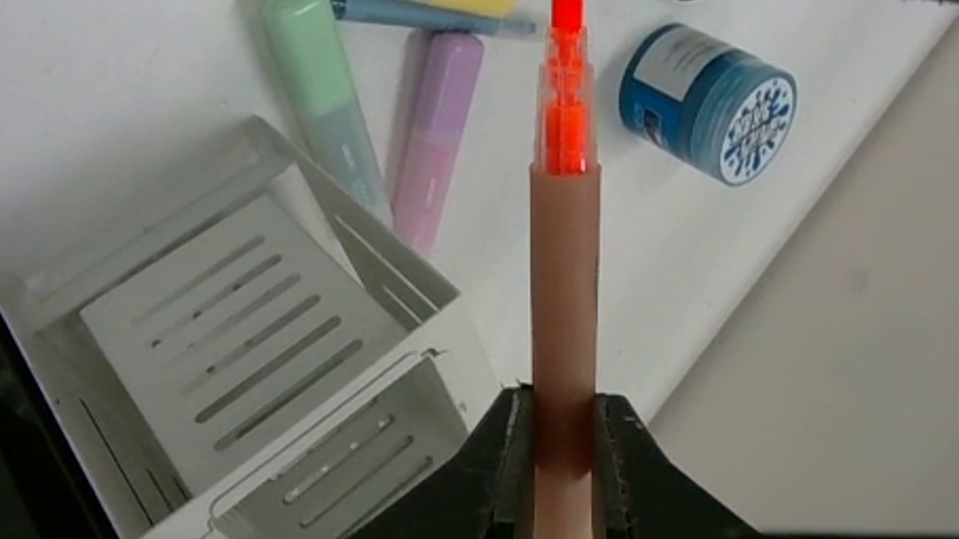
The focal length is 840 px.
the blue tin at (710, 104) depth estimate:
41 cm
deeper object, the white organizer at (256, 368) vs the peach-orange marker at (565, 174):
The white organizer
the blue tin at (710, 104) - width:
6 cm
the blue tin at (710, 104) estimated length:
9 cm
